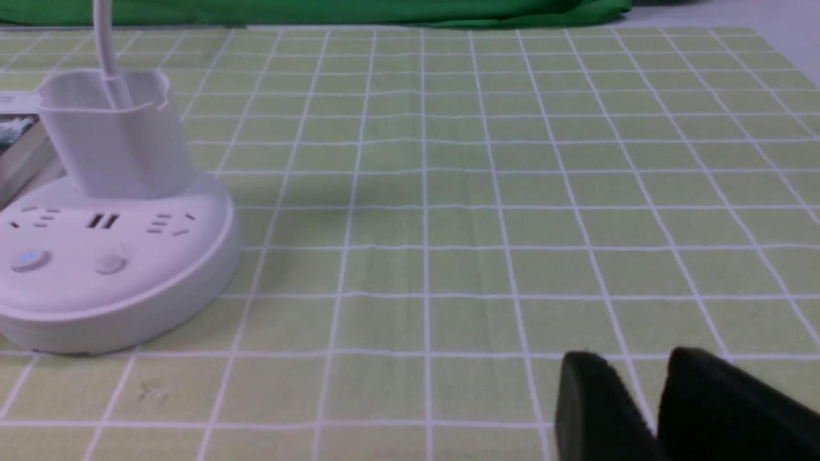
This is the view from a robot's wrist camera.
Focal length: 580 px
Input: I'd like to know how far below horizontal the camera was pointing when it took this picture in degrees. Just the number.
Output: 40
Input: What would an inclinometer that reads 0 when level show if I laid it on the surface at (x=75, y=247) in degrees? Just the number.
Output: 0
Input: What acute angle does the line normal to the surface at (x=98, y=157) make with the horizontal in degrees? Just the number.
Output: 1
